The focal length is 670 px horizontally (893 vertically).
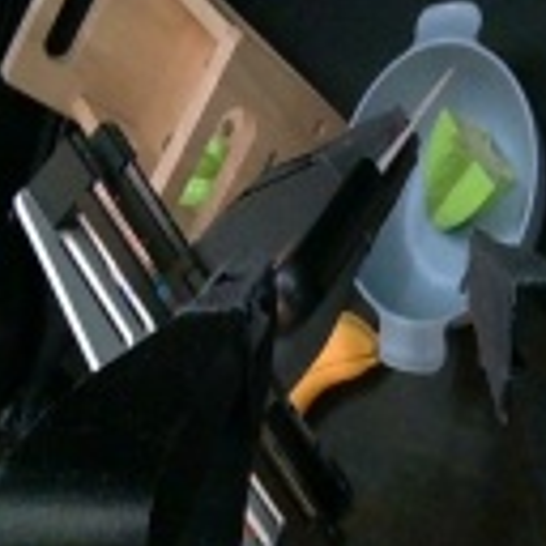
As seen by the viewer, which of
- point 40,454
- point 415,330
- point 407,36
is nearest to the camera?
point 40,454

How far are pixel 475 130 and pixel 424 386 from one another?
12.2 centimetres

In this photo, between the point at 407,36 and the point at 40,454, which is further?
the point at 407,36

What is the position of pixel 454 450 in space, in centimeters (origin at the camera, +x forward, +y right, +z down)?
(39.5, 10.7, 7.8)

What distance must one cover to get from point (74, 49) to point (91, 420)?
515mm

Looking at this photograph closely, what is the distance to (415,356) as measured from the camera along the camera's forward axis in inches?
14.23

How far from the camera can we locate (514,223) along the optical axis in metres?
0.39

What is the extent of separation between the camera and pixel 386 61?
47.8 centimetres

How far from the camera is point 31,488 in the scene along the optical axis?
0.08m

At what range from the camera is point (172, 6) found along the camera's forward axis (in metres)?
0.59

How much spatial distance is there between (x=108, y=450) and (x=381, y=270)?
336 millimetres

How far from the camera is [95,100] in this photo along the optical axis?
1.946 feet

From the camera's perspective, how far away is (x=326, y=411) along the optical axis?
0.46 m

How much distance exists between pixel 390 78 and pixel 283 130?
0.07 metres

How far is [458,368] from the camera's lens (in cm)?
40.2

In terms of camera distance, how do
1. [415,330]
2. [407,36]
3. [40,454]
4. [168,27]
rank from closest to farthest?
1. [40,454]
2. [415,330]
3. [407,36]
4. [168,27]

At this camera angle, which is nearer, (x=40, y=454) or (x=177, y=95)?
(x=40, y=454)

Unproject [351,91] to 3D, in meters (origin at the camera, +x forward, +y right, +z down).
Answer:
(0.494, 0.059, -0.102)

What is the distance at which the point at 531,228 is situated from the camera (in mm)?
350

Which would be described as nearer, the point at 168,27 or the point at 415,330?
the point at 415,330

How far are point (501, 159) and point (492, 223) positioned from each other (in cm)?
3.0

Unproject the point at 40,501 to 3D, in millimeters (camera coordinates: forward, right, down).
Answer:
(80, -26, 19)

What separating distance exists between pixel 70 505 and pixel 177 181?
0.31 meters
